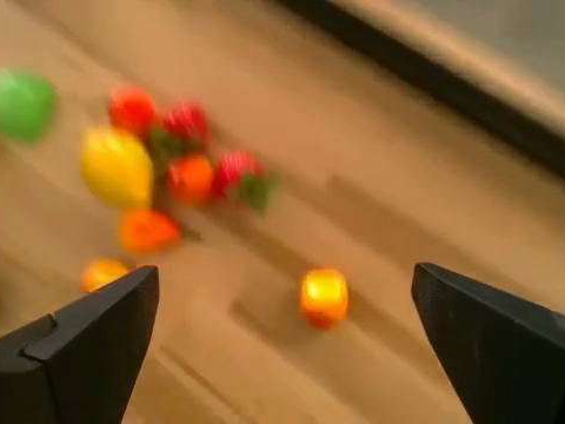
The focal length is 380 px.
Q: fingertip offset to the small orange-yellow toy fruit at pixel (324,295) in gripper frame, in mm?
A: 27 millimetres to the right, 64 millimetres down, 90 millimetres forward
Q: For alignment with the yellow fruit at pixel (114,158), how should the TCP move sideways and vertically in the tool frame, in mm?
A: 95 millimetres to the left, 6 millimetres up
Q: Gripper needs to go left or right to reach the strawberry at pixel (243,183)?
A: Left
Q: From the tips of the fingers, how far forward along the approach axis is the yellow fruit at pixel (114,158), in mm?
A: 127 millimetres
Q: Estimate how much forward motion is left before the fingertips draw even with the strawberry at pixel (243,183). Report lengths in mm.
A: 117 millimetres
